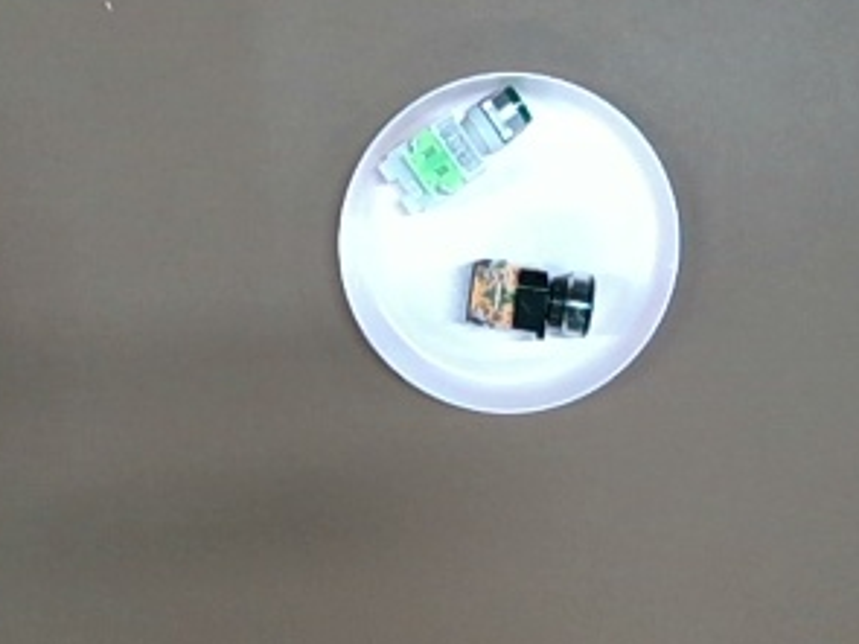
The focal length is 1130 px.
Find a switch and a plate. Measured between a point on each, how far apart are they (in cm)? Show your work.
Switch: at (525, 301), depth ≈ 61.0 cm
Plate: at (595, 187), depth ≈ 61.9 cm
Gap across the image ≈ 7.4 cm
Depth gap = 61.9 - 61.0 = 0.9 cm
Straight-line distance = sqrt(gap across the image^2 + depth gap^2) = sqrt(7.4^2 + 0.9^2) = 7.5 cm
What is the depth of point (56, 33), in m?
0.618
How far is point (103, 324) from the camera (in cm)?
64.1
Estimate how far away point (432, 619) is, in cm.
66.0
